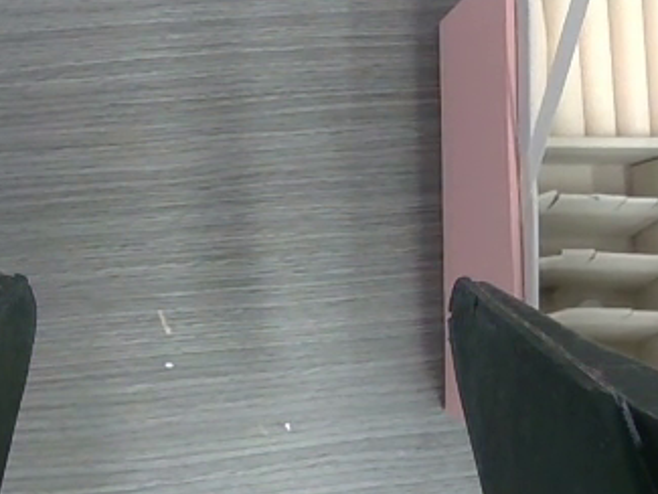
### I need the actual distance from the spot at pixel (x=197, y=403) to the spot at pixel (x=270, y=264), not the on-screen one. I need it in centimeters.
6.5cm

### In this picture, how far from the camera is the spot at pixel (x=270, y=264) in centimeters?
33.8cm

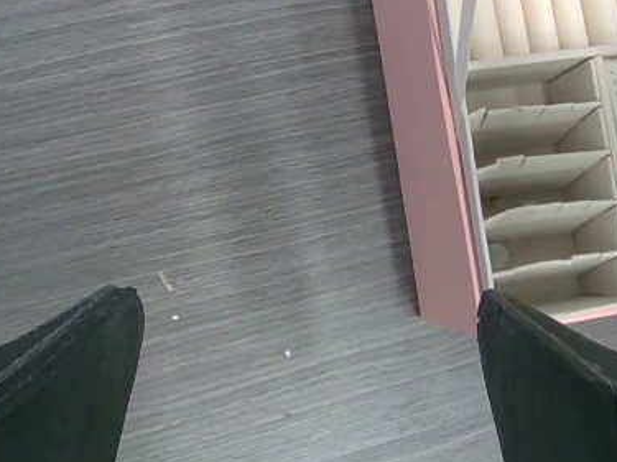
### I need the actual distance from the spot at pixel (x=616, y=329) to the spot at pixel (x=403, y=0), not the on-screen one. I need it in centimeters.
20.0cm

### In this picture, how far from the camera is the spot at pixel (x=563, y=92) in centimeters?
27.5cm

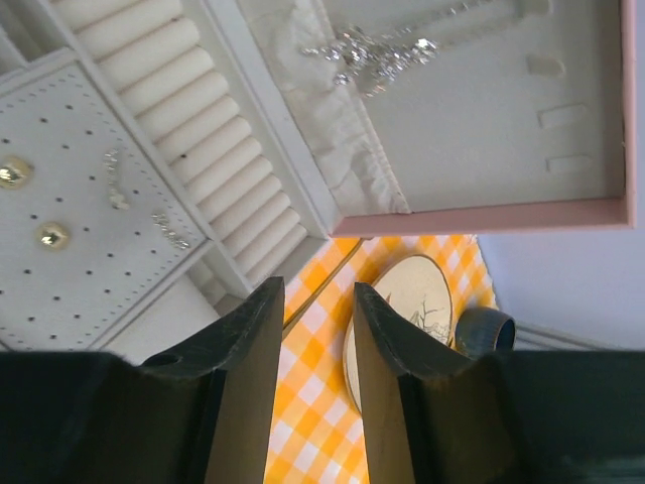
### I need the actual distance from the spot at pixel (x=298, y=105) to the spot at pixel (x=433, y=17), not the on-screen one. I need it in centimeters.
9.0cm

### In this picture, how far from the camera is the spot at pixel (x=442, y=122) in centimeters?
20.1cm

